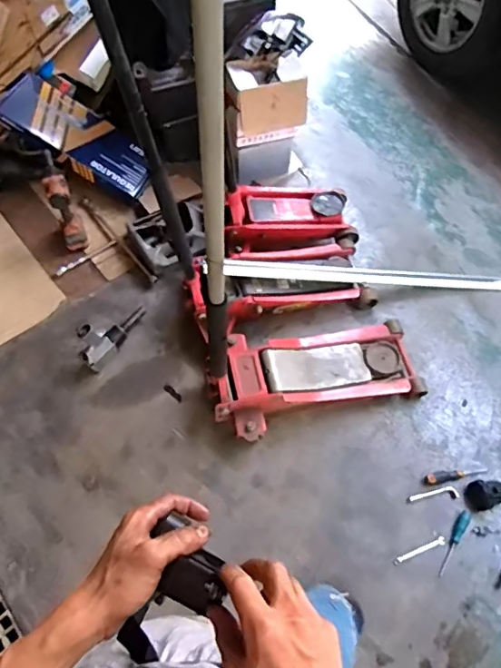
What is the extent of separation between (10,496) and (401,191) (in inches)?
66.72

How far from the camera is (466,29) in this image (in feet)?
7.086

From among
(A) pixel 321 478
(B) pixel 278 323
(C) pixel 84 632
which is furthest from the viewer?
(B) pixel 278 323

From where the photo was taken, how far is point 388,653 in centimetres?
125.0

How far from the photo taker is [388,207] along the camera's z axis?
6.378 feet

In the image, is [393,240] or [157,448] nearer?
[157,448]

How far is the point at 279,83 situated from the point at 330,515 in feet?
4.329

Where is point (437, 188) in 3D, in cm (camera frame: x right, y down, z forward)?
(74.5, -58.2, 202.7)

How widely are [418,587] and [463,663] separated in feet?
0.624

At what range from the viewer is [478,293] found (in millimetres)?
1795

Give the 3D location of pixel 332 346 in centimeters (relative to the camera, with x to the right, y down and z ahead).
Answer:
(25.4, 3.8, 156.9)

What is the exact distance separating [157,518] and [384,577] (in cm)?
106.0

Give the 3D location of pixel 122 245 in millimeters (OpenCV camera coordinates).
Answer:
(-462, -318, 1825)

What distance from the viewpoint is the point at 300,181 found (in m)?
1.998

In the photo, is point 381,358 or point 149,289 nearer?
point 381,358

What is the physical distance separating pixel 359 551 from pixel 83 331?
3.199 feet

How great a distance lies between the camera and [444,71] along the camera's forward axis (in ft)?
7.667

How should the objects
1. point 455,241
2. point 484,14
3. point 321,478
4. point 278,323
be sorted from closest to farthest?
point 321,478 < point 278,323 < point 455,241 < point 484,14

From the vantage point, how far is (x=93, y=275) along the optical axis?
1762 millimetres

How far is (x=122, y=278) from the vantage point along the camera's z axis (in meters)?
1.777

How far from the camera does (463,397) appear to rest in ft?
5.196

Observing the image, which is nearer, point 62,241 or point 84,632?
point 84,632

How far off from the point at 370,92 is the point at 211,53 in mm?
1991
